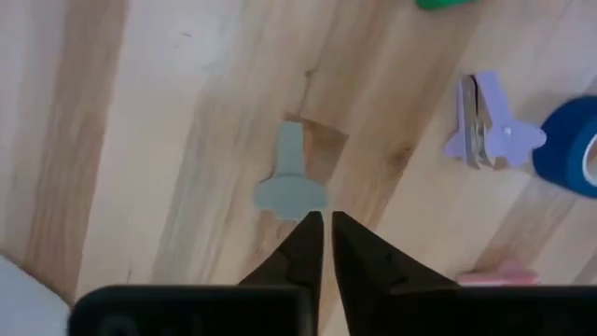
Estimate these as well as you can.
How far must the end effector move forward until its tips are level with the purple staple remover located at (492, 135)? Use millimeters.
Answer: Still 54 mm.
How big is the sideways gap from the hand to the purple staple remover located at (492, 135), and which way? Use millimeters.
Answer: It's 87 mm right.
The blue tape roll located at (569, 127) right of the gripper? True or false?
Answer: true
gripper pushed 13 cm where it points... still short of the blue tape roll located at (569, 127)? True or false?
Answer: false
